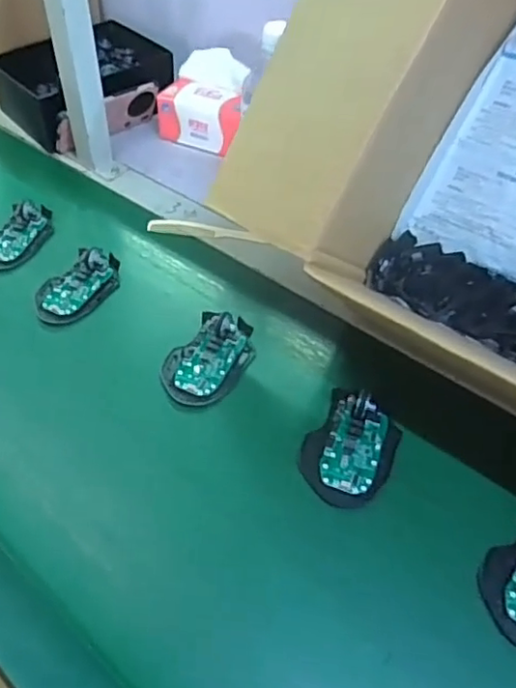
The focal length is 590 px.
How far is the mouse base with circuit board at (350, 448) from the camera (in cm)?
53.0
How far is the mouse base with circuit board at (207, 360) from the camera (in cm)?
61.0
